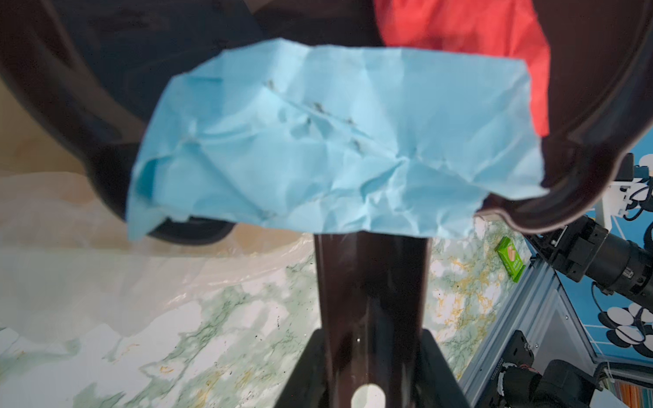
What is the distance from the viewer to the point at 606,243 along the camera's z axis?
0.296m

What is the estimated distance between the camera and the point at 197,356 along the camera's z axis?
14.20 inches

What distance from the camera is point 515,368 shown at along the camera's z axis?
0.532m

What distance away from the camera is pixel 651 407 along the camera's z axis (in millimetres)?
597

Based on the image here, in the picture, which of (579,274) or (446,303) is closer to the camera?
(579,274)

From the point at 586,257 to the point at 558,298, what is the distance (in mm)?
503

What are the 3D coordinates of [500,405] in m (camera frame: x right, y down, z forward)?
(0.315, 0.337, 0.516)

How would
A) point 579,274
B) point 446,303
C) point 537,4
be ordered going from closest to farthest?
1. point 537,4
2. point 579,274
3. point 446,303

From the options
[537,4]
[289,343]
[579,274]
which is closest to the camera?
[537,4]

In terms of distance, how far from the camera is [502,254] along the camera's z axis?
591mm

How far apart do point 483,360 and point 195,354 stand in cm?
48.8

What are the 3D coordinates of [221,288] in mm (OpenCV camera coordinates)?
(-119, 91, 379)

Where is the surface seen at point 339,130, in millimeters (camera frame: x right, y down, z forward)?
(3, -12, 49)

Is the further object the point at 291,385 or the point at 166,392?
the point at 166,392

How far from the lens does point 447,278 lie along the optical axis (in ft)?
1.749

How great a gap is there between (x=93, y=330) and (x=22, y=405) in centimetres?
6.0

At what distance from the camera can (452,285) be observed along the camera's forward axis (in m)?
0.535

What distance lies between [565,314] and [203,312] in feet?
2.654

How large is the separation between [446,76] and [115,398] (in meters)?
0.403

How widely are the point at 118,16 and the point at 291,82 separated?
4.8cm

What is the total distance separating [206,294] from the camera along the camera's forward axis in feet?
1.221

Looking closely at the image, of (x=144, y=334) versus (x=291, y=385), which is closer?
(x=291, y=385)

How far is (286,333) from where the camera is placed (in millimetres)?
401
